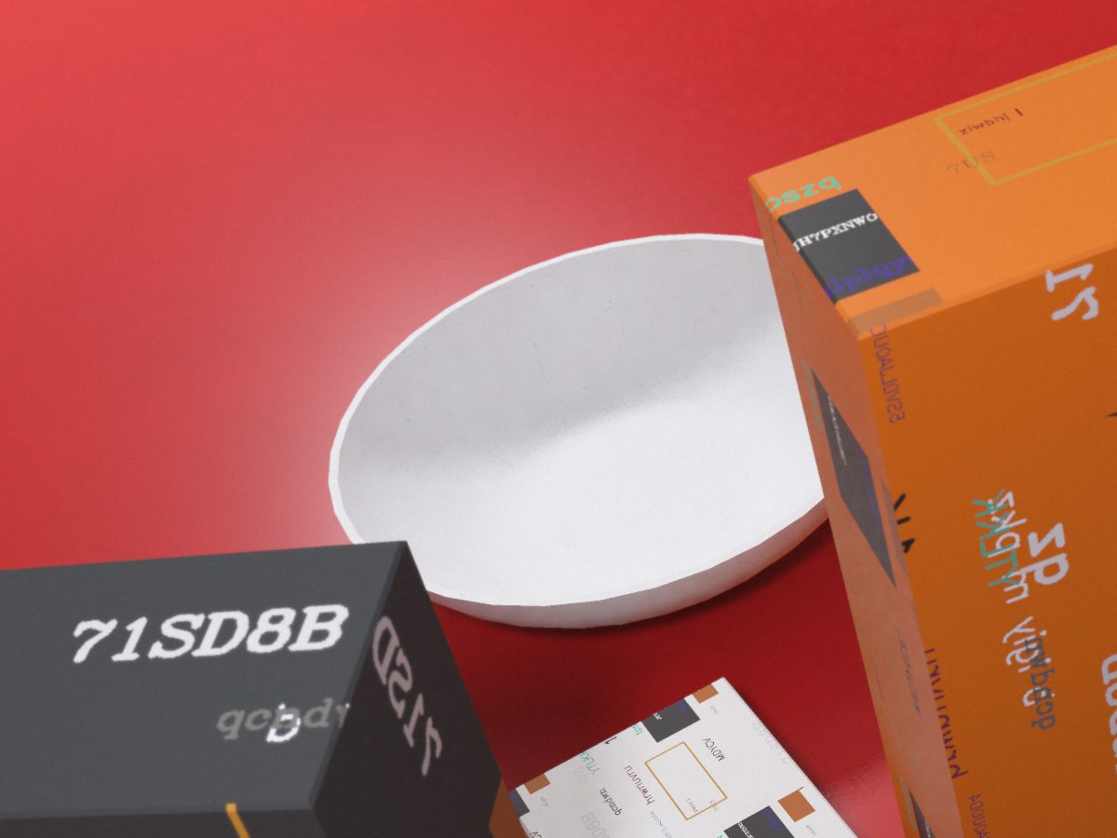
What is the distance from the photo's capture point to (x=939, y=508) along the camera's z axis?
380 mm

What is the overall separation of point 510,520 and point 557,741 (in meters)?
0.102

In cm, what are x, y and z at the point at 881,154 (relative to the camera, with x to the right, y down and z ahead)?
(6.3, -5.1, 39.8)

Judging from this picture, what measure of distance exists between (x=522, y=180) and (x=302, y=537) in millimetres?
224

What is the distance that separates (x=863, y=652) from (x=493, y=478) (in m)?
0.244

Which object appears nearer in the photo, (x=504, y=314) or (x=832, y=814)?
(x=832, y=814)

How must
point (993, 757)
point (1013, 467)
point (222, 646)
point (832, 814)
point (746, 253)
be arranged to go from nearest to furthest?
point (222, 646) < point (1013, 467) < point (993, 757) < point (832, 814) < point (746, 253)

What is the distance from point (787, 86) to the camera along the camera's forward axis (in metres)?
0.876

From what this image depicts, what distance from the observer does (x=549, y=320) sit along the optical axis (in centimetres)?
73.1

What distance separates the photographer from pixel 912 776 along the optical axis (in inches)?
18.59

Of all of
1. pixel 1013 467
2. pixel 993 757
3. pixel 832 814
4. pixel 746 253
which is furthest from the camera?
pixel 746 253

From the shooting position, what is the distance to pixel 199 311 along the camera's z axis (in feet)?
2.805

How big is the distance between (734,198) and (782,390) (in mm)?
146

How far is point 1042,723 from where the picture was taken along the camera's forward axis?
0.418m

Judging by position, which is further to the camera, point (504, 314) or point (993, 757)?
point (504, 314)

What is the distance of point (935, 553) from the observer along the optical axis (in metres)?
0.386

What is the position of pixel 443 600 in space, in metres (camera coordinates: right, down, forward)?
(-0.034, 0.053, 0.606)

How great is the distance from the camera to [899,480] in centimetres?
37.4

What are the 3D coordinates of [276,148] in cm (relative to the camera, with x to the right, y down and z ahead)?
(-13.1, -12.5, 95.3)

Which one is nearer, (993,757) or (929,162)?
(929,162)

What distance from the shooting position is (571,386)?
2.379 feet

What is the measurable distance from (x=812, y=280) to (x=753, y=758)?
0.665 feet

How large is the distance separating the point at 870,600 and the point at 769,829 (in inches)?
4.17
